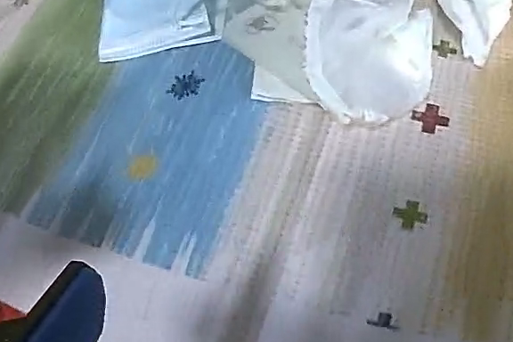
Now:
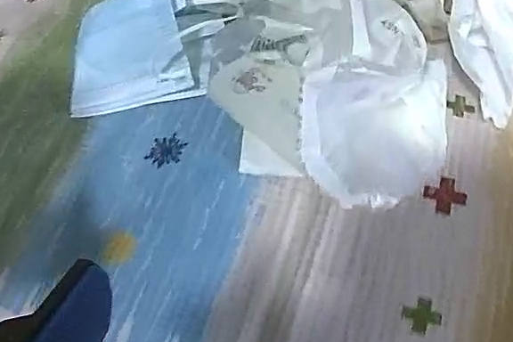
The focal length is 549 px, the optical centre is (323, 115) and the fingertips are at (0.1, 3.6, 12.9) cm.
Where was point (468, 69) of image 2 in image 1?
[450, 13]
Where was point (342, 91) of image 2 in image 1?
[341, 17]
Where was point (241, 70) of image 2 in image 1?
[253, 17]
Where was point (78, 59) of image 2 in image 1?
[106, 11]
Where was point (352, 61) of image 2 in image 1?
out of view
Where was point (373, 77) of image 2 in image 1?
[367, 7]
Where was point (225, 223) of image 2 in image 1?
[238, 142]
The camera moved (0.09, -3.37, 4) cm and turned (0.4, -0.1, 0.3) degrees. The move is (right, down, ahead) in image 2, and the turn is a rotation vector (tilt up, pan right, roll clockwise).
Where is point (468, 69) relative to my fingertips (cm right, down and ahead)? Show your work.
Same point in image 1: (450, 13)
Lens distortion: small
With the camera's turn undone = (450, 13) rotated by (-0.4, 0.1, -0.3) degrees = (450, 16)
Parallax in y = 16 - 69 = -53 px
Pixels from centre = 16 - 115 = -99 px
Depth = (focal length * move down - pixels from centre * move ahead) / parallax = (549 * (-3.37) - (-99) * 4) / (-53) = (-1850.13 - (-396)) / (-53) = -1454.13 / (-53) = 27.4 cm
Right of the camera ~ 7.4 cm
Down from the camera ~ -2.4 cm
Offset = (right, down, depth) - fingertips = (7.4, -2.4, 27.4) - (0.1, 3.6, 12.9) = (7.3, -6.0, 14.5) cm
Between the fingers? no
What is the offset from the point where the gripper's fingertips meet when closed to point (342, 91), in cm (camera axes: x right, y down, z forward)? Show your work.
Same point in image 1: (341, 17)
Lens distortion: small
With the camera's turn undone = (341, 17) rotated by (-0.4, 0.1, -0.3) degrees = (341, 21)
Parallax in y = 21 - 91 = -70 px
Pixels from centre = 21 - 115 = -94 px
Depth = (focal length * move down - pixels from centre * move ahead) / parallax = (549 * (-3.37) - (-94) * 4) / (-70) = (-1850.13 - (-376)) / (-70) = -1474.13 / (-70) = 21.1 cm
Right of the camera = (x - centre x) * depth / focal length = (342 - 323) * 21.1 / 549 = 0.7 cm
Down from the camera = (y - centre y) * depth / focal length = (91 - 115) * 21.1 / 549 = -0.9 cm
Offset = (right, down, depth) - fingertips = (0.7, -0.9, 21.1) - (0.1, 3.6, 12.9) = (0.6, -4.5, 8.2) cm
Between the fingers? no
